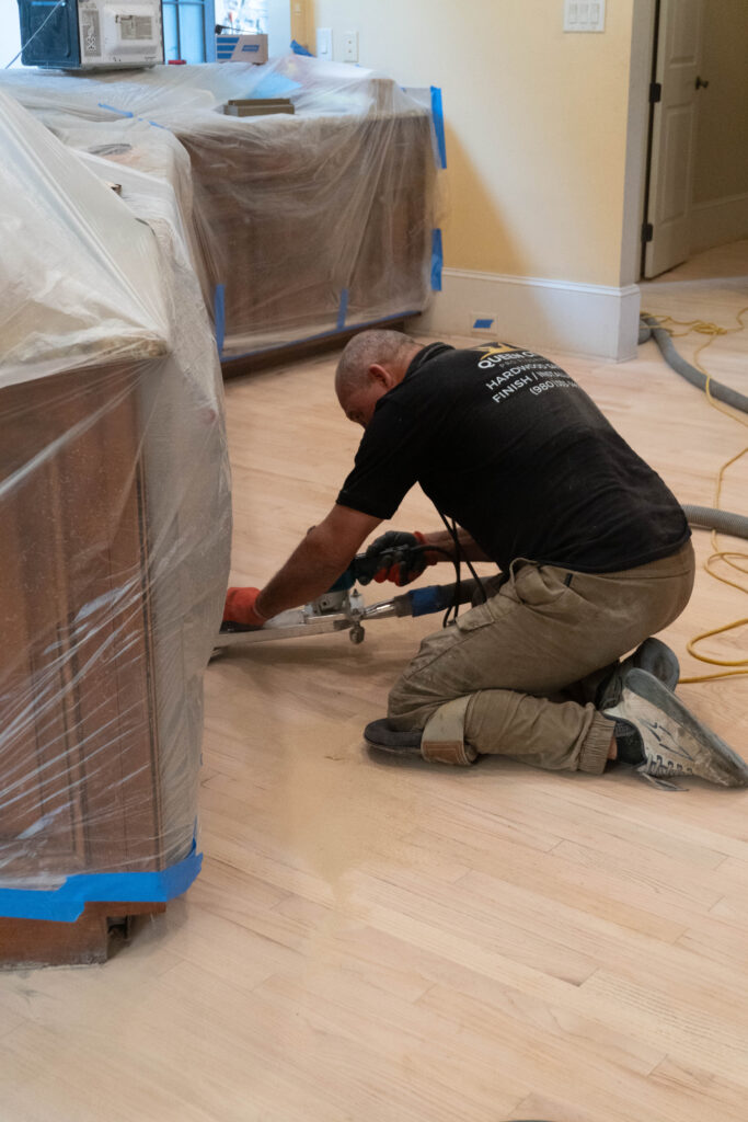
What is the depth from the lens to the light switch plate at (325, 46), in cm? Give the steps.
Edges: (324, 28), (324, 61)
Actual size across the line of sight ≈ 13.1 cm
Apparent size = 61 - 28 = 33 px
Focal length ≈ 1190 px
Depth = focal length × actual size / apparent size = 1190 × 13.1 / 33 = 472.4 cm
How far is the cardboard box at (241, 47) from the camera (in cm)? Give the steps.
Edges: (215, 49), (268, 49)
Actual size across the line of sight ≈ 19.5 cm
Apparent size = 268 - 215 = 53 px
Depth = focal length × actual size / apparent size = 1190 × 19.5 / 53 = 437.8 cm
